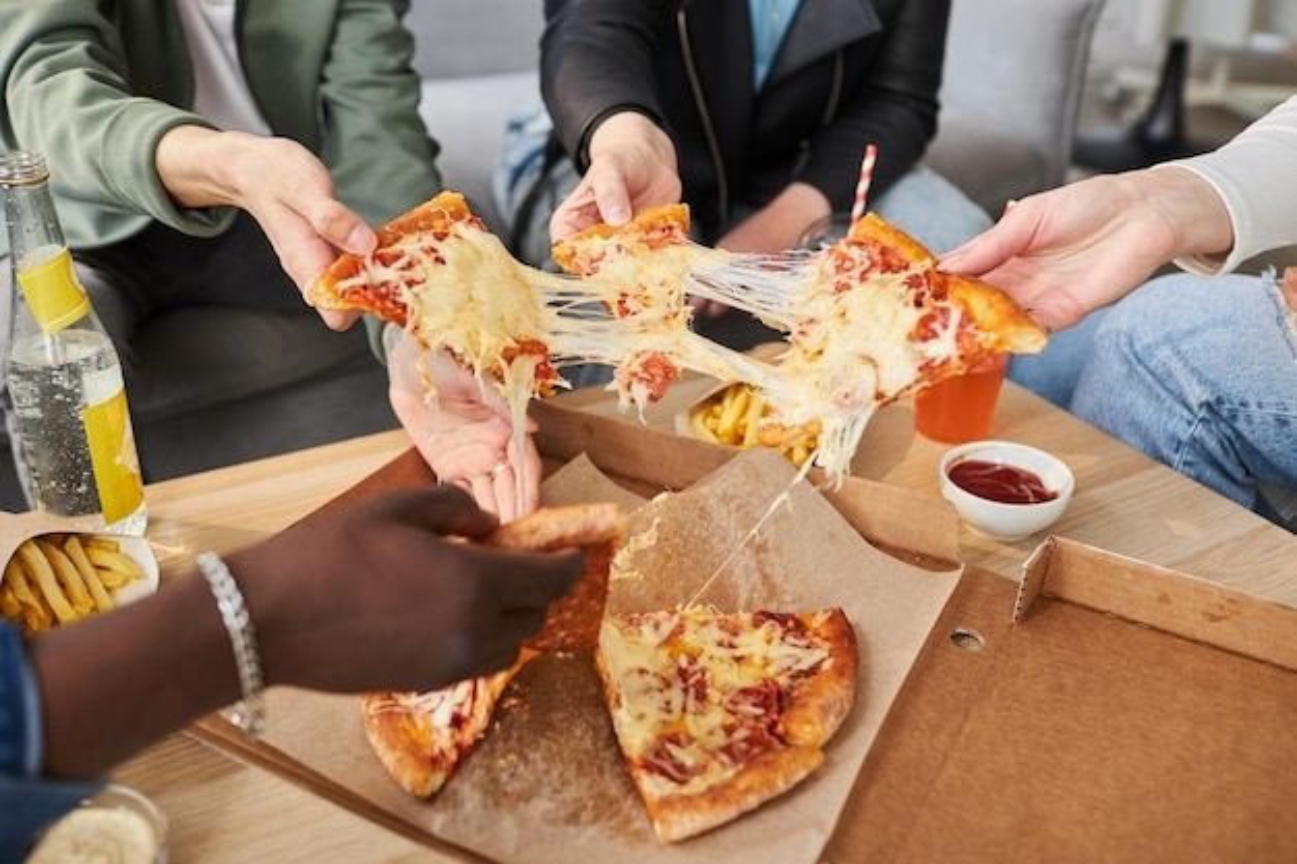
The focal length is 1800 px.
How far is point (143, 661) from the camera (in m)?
0.755
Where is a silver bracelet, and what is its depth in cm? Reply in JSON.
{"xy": [239, 641], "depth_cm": 76.6}
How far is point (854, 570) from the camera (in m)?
1.093
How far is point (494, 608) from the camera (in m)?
0.813
